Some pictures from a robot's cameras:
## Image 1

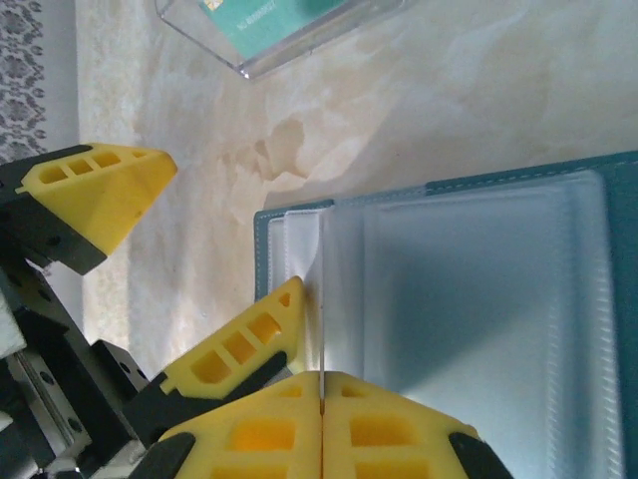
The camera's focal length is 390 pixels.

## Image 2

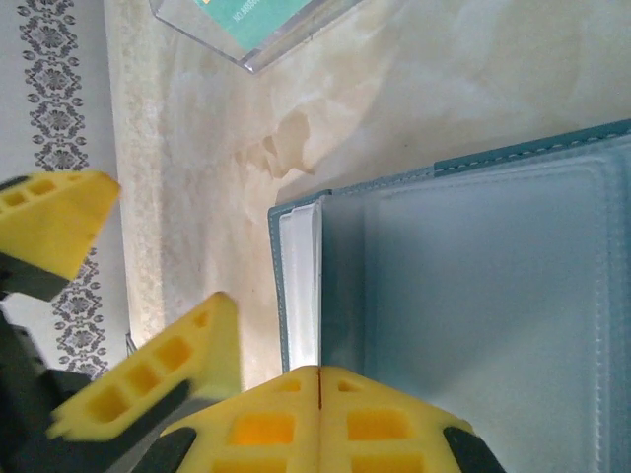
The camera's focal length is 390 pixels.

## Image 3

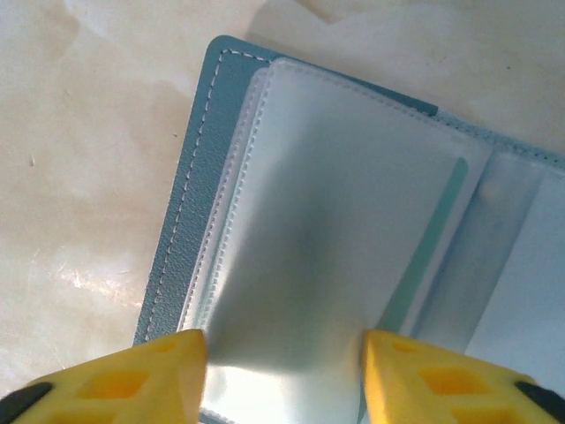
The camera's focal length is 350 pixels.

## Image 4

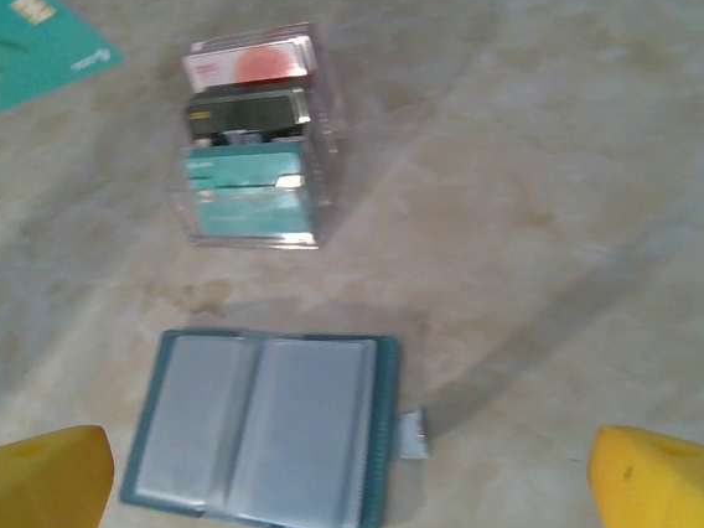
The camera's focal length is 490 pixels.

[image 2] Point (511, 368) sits 9 centimeters from the camera.
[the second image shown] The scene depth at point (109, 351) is 68 centimeters.
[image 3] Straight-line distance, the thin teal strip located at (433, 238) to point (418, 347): 3 centimeters.
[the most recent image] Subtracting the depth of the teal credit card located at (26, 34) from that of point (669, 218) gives 9 centimeters.
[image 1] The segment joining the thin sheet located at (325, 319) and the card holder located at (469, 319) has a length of 6 centimeters.
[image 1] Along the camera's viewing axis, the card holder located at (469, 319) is 11 centimeters out.
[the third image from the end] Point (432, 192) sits 10 centimeters from the camera.
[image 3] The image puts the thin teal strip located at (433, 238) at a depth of 9 centimeters.
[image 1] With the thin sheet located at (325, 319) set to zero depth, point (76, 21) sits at 38 centimeters.
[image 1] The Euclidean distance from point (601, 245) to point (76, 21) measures 68 centimeters.
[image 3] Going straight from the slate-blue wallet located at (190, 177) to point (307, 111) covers 3 centimeters.
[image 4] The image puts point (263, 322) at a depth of 31 centimeters.
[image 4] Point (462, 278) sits 28 centimeters from the camera.
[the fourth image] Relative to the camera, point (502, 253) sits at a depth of 28 centimeters.
